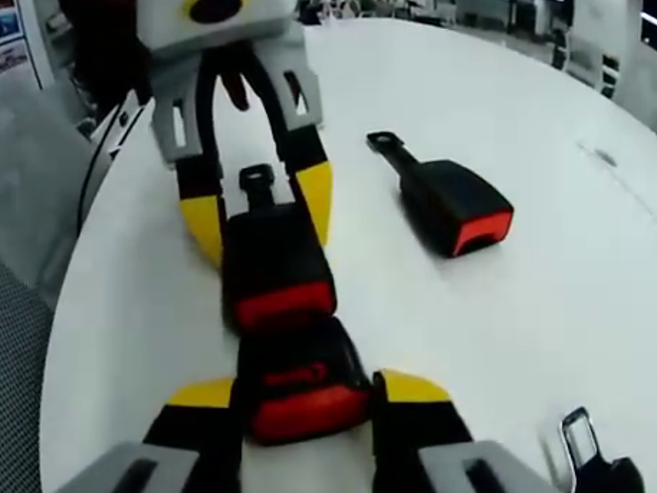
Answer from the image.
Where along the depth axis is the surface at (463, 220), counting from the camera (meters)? 0.151 m
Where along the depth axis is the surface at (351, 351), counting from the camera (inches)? 4.6 in
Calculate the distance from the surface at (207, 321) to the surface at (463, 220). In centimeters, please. 14.6 cm
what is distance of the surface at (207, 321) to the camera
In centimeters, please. 14.8 cm
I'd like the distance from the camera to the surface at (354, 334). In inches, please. 5.6 in
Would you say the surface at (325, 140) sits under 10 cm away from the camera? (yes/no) No
